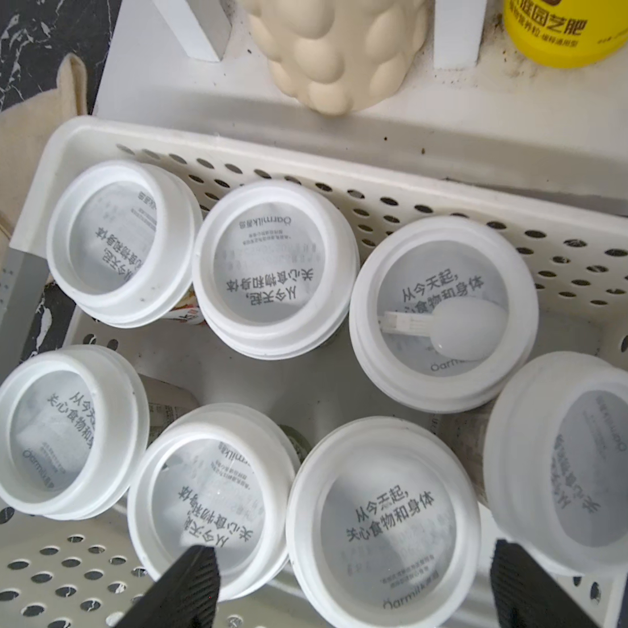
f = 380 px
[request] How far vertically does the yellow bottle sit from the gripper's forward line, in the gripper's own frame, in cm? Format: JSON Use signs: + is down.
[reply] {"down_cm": -13.1}
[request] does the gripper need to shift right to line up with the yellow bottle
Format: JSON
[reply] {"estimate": true}
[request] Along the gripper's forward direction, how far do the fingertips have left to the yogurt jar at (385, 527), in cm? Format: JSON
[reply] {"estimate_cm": 3.6}
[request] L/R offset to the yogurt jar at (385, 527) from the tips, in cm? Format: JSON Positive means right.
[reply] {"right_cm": 1.0}
